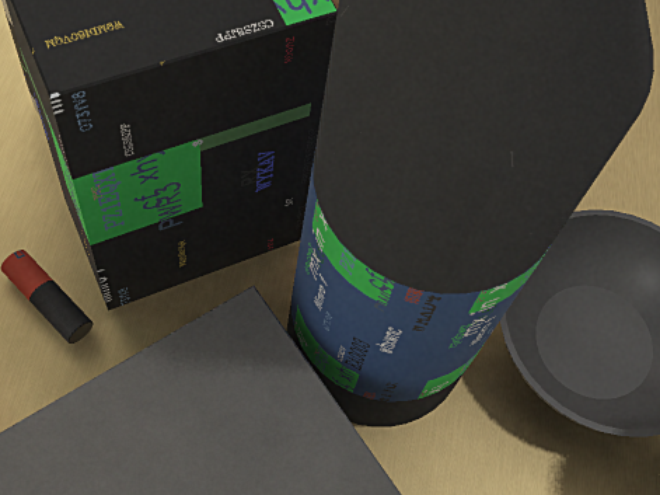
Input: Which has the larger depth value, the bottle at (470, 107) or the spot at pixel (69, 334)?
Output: The spot at pixel (69, 334)
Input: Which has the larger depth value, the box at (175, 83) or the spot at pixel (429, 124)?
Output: The box at (175, 83)
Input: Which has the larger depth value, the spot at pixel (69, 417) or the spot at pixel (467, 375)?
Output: The spot at pixel (467, 375)
